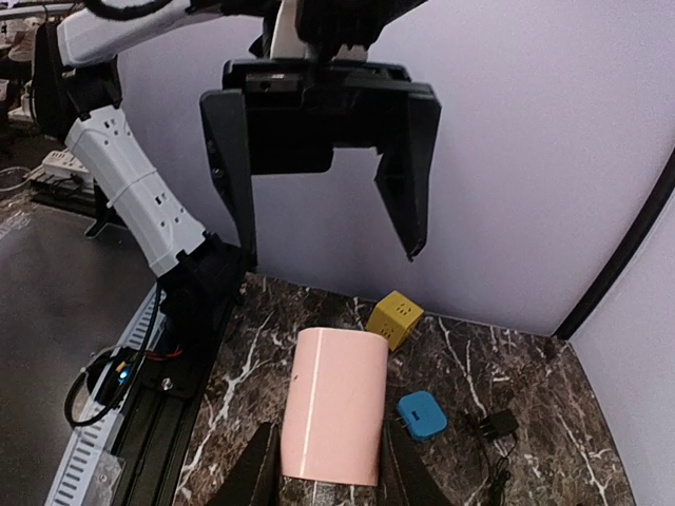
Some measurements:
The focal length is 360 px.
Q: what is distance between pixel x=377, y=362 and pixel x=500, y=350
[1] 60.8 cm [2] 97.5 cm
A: [1] 60.8 cm
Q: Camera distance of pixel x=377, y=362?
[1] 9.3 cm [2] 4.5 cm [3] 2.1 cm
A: [1] 9.3 cm
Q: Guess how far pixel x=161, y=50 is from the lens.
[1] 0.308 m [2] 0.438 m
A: [2] 0.438 m
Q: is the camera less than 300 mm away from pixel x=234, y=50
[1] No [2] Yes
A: [1] No
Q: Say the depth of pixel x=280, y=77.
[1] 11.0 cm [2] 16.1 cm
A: [2] 16.1 cm
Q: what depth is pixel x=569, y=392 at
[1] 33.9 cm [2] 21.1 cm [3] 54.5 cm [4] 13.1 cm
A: [3] 54.5 cm
